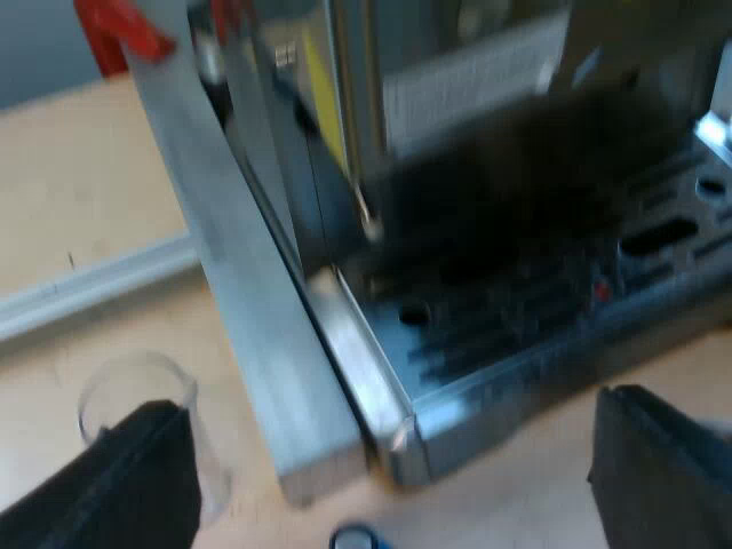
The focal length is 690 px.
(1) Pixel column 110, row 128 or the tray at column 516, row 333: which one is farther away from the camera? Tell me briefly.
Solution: Pixel column 110, row 128, I'd say.
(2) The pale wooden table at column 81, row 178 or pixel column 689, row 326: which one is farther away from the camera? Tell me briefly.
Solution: The pale wooden table at column 81, row 178, I'd say.
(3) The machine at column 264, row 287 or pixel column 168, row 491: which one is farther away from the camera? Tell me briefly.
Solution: The machine at column 264, row 287, I'd say.
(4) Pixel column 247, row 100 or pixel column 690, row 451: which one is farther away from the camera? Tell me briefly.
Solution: Pixel column 247, row 100, I'd say.
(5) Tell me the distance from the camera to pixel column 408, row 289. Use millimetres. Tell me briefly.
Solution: 435 millimeters or so.
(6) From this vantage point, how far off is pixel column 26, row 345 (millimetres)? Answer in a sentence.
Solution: It's 495 millimeters away.
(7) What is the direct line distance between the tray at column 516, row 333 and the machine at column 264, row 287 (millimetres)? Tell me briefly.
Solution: approx 163 millimeters
